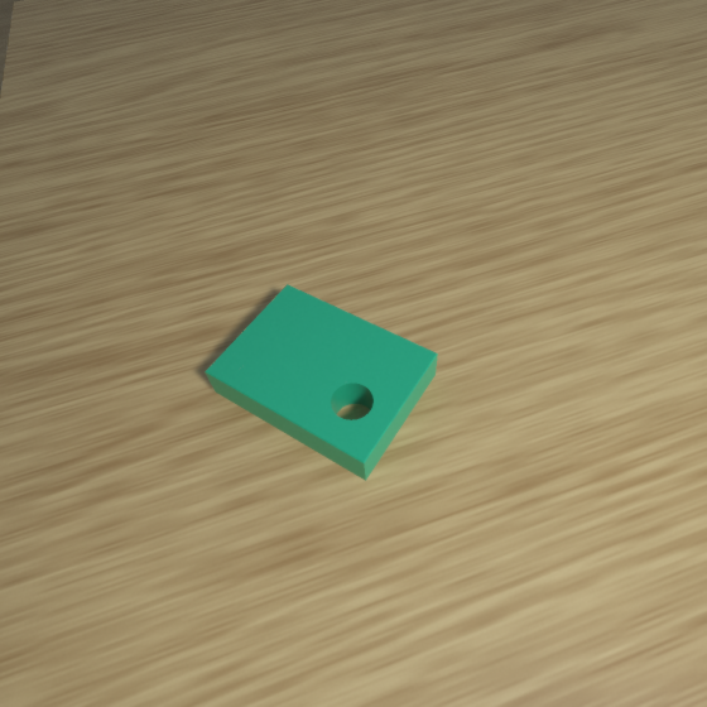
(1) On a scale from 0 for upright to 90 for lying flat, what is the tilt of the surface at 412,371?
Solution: Roughly 90 deg
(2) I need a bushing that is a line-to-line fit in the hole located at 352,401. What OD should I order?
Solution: Roughly 1.9 cm
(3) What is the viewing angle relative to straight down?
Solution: Roughly 36 deg
